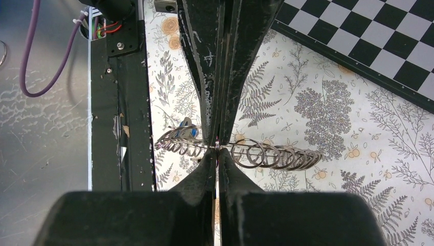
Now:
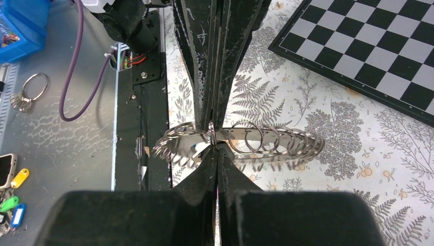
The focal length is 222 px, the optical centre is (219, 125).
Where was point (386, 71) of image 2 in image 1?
[381, 48]
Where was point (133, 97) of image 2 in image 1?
[109, 71]
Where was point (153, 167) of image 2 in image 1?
[133, 148]
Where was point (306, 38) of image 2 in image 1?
[300, 8]
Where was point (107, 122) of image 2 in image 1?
[81, 98]
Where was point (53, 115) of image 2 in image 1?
[16, 89]
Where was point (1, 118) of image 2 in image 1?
out of view
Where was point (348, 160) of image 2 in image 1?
[337, 141]
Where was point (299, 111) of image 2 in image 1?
[289, 90]
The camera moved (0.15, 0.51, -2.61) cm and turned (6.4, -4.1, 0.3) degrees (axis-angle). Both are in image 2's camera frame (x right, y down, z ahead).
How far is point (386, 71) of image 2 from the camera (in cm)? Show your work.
In image 1: (381, 48)
Lens distortion: small
Corrected for the turn = (381, 48) rotated by (-6.4, 4.1, -0.3) degrees = (400, 70)
Disparity in x = 400 − 386 = 14 px
Pixels from centre = 400 − 219 = 181 px
Depth = (focal length × move right − pixels from centre × move ahead) ÷ disparity = (222 × 0.15 − 181 × (-2.61)) ÷ 14 = (33.3 − (-472.41)) ÷ 14 = 505.71 ÷ 14 = 36.1 cm
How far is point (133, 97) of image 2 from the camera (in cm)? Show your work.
In image 1: (109, 71)
Lens distortion: small
Corrected for the turn = (109, 71) rotated by (-6.4, 4.1, -0.3) degrees = (130, 98)
Disparity in x = 130 − 133 = -3 px, too small to triangulate
Depth by eye ≈ 48.9 cm
